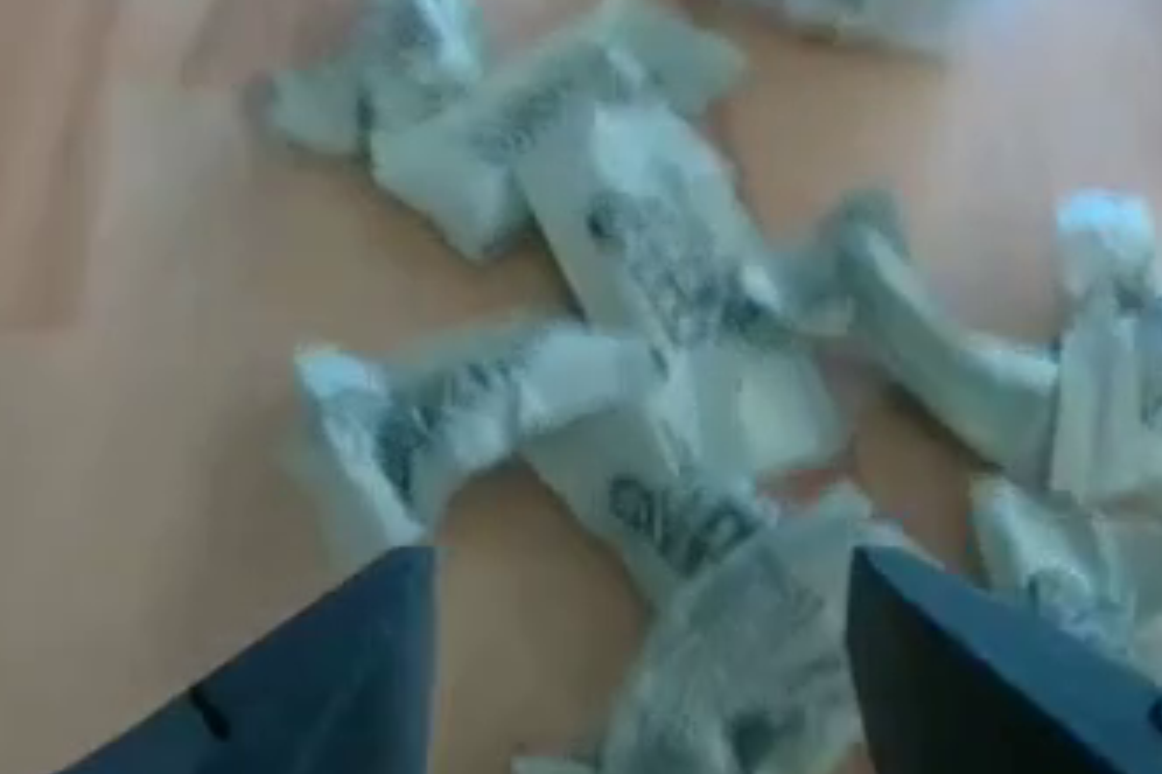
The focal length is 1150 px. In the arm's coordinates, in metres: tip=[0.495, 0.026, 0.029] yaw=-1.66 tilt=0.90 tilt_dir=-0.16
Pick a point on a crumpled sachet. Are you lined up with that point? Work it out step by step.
Crumpled sachet: at (698, 709)
Spot straight below the gripper: (628, 694)
Gap right in the image ≈ 0.007 m
Gap up in the image ≈ -0.001 m
Image right, in the arm's axes = (cos(yaw), sin(yaw)) = (cos(-1.66), sin(-1.66)) = (-0.089, -0.996)
Image up, in the arm's axes = (-sin(yaw), cos(yaw)) = (0.996, -0.089)
Move = gap right * image right + gap up * image up = 0.007 * (-0.089, -0.996) + (-0.001) * (0.996, -0.089) = (-0.002, -0.007) m
New position = tip + move = (0.495, 0.026) + (-0.002, -0.007) = (0.493, 0.019) m
Length of the move = sqrt((-0.002)^2 + (-0.007)^2) = 0.007 m
Lined up (within 0.02 m)? 0.007 < 0.02, so yes
